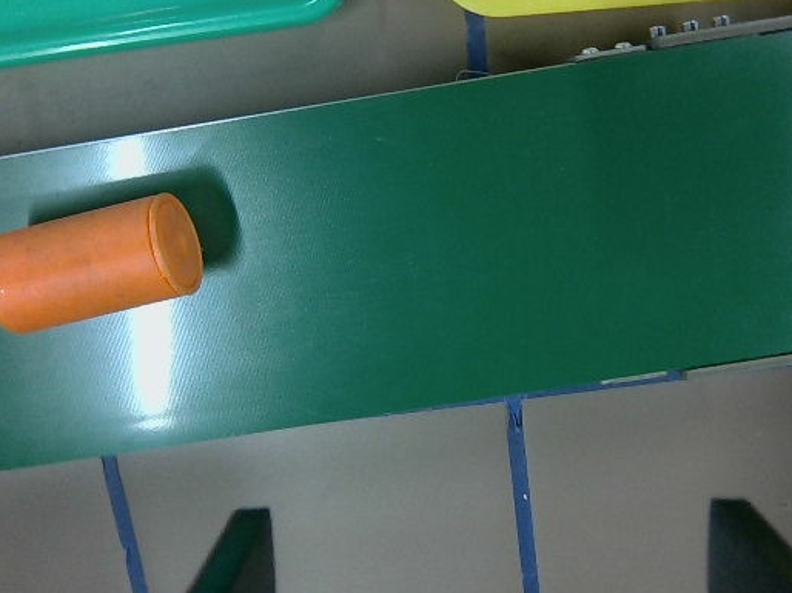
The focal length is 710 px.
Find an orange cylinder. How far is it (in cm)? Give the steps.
Pixel: (127, 254)
Opposite edges: (76, 216), (100, 315)
Size in pixels = sqrt((100 - 76)^2 + (315 - 216)^2) = 102 px
Physical size: about 4.4 cm
Distance from the camera = focal length * physical size / size in pixels = 710 * 4.4 / 102 = 30.6 cm
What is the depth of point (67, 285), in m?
0.302
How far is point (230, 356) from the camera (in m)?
0.340
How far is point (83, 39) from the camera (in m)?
0.353
